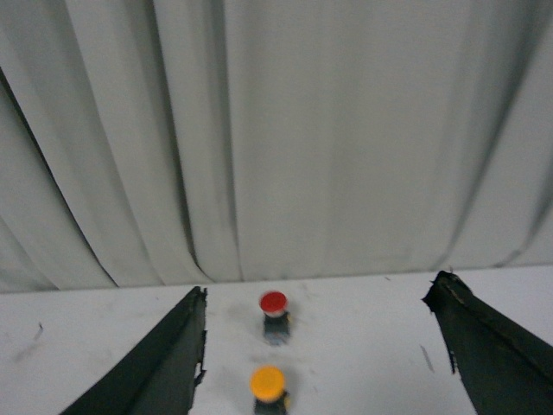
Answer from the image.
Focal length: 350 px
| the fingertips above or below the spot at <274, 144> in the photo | Below. |
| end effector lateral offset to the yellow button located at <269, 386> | Left by 1.7 centimeters. |
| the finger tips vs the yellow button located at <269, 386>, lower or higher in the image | Higher. |
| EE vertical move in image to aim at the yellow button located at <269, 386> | Down. |
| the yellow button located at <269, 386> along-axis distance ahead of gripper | 14.8 centimeters. |
